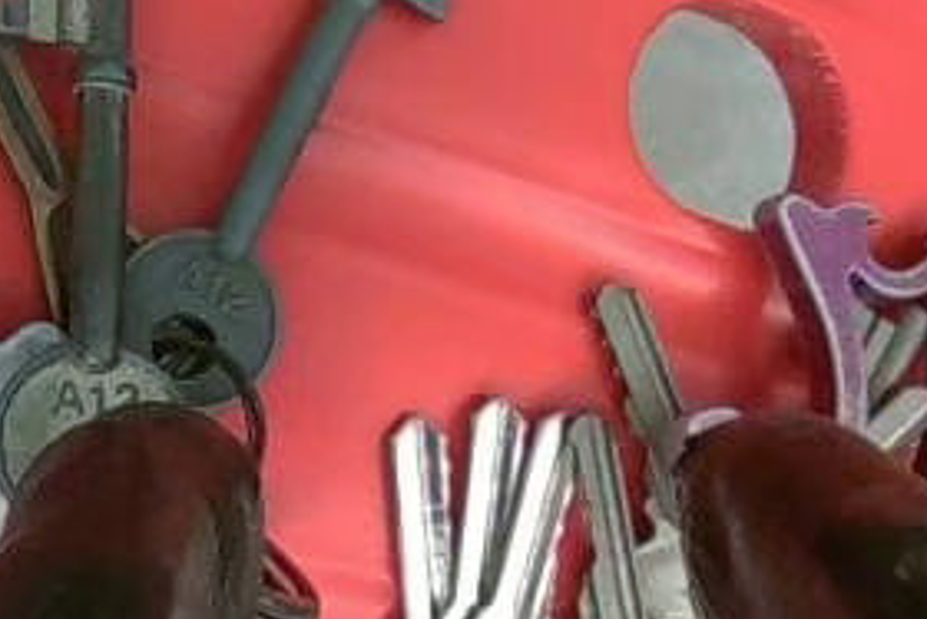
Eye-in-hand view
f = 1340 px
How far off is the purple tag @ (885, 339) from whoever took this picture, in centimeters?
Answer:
16.8
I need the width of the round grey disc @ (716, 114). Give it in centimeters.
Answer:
2.5
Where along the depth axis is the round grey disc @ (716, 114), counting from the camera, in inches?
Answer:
6.3
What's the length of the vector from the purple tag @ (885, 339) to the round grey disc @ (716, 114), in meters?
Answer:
0.036
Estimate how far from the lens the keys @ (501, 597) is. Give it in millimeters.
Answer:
149
